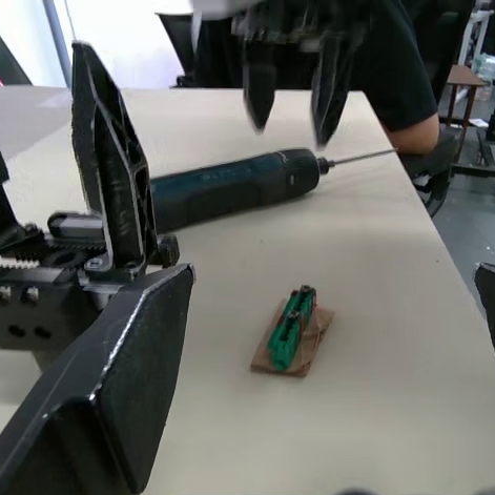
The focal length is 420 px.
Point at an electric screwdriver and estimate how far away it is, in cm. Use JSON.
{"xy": [199, 194], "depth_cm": 29.7}
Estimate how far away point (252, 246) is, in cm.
28.8
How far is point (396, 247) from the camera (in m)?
0.289
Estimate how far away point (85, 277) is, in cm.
15.0
